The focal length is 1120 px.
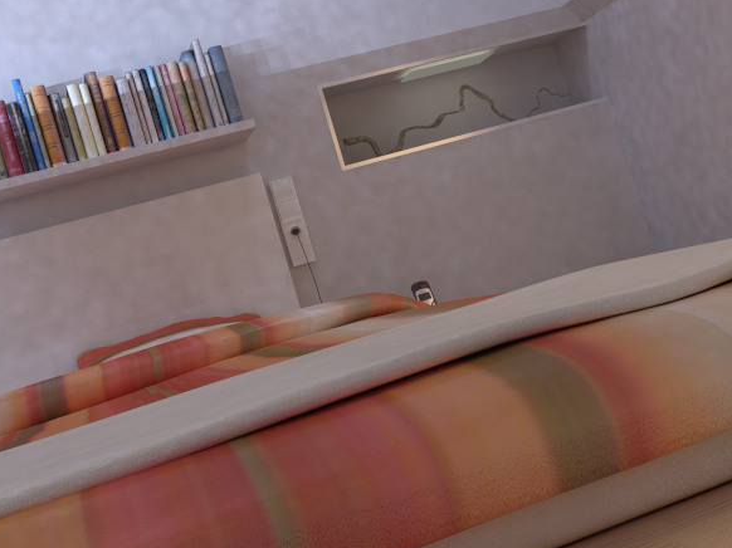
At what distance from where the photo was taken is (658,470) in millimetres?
755

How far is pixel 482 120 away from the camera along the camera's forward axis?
13.7 feet

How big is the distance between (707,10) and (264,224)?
1503 millimetres

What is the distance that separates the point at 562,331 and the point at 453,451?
0.21 meters

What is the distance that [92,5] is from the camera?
3.57 meters

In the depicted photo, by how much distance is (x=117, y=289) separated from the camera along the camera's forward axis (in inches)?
135

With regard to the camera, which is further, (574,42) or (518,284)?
(574,42)

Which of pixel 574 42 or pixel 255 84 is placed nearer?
pixel 255 84

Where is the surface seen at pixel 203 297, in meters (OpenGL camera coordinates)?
(-0.50, -0.07, -3.48)

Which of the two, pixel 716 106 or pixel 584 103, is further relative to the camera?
pixel 584 103

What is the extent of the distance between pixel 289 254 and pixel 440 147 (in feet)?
2.11

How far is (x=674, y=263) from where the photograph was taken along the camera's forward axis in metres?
0.98

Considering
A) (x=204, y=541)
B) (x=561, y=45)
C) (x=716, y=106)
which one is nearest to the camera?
(x=204, y=541)

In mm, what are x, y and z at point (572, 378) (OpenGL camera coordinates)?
(138, -70, -738)

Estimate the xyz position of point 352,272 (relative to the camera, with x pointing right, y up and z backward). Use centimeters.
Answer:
(-4, 1, -370)

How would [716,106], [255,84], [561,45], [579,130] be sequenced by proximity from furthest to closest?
[561,45]
[579,130]
[255,84]
[716,106]

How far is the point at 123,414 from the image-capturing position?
3.93 ft

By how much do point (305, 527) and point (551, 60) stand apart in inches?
150

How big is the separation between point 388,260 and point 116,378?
148cm

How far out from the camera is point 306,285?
3.66 meters

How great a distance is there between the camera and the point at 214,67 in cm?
344

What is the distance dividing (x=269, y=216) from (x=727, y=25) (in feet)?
4.94

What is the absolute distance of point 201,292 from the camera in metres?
3.48
